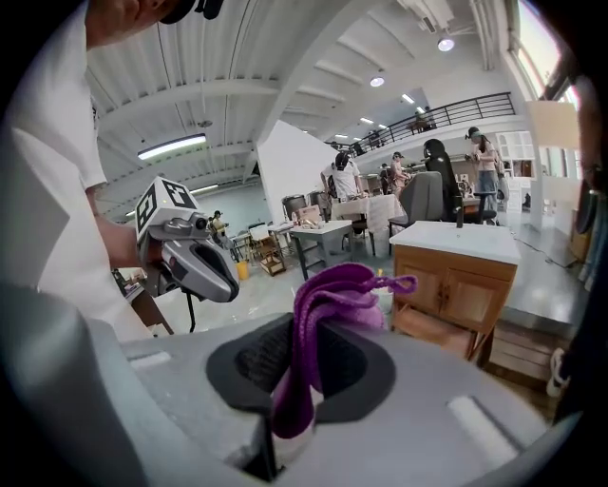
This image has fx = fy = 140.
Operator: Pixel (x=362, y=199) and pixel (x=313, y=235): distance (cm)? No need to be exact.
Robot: ~72cm
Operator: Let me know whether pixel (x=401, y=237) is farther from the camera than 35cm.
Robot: Yes
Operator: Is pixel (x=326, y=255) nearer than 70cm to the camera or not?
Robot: No
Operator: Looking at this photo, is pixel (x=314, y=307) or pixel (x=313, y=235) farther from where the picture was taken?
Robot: Pixel (x=313, y=235)
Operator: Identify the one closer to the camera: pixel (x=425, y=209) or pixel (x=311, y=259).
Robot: Pixel (x=425, y=209)
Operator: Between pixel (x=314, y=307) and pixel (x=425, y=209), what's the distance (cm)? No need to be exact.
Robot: ~141cm
